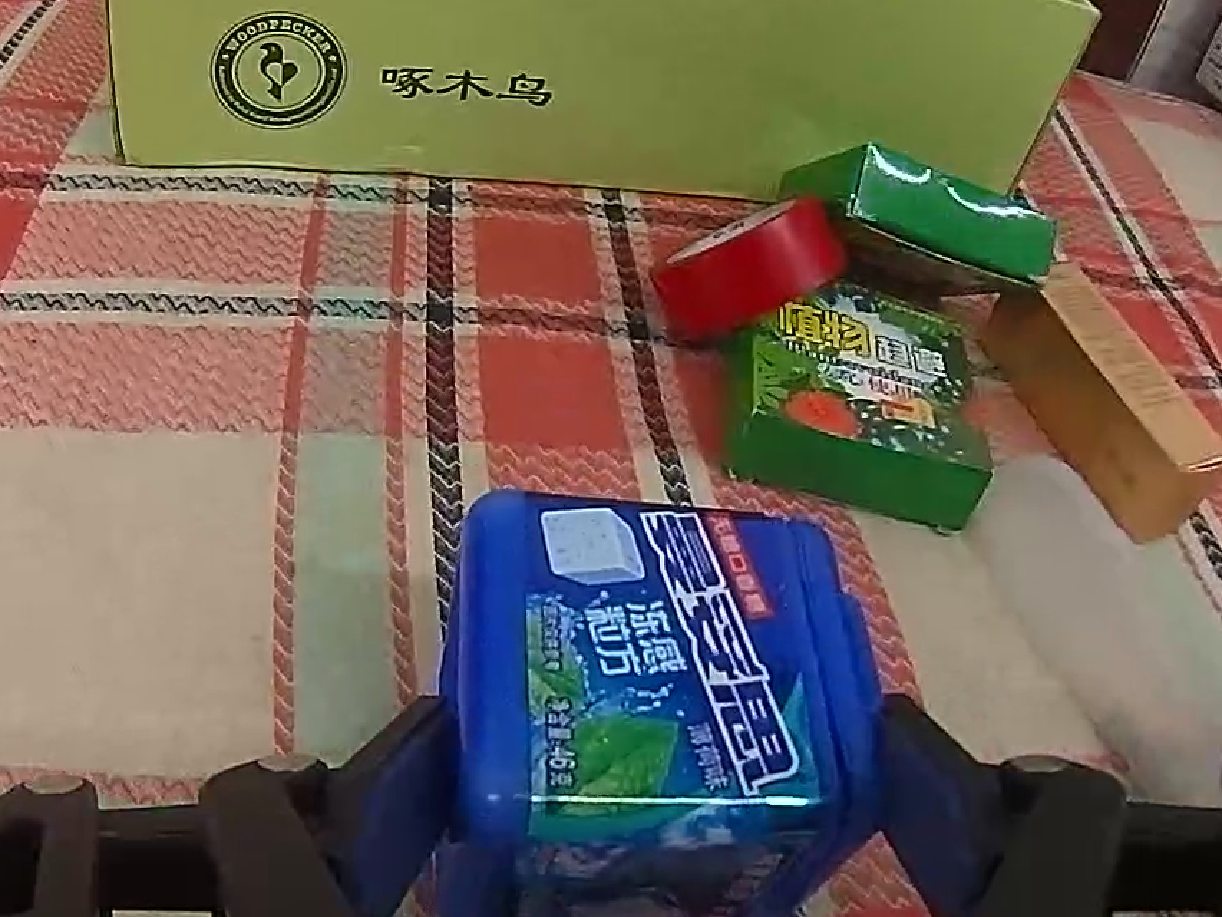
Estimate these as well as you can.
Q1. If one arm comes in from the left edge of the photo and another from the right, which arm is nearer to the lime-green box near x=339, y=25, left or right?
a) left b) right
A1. a)

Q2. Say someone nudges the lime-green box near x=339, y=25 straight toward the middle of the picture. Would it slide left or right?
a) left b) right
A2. b)

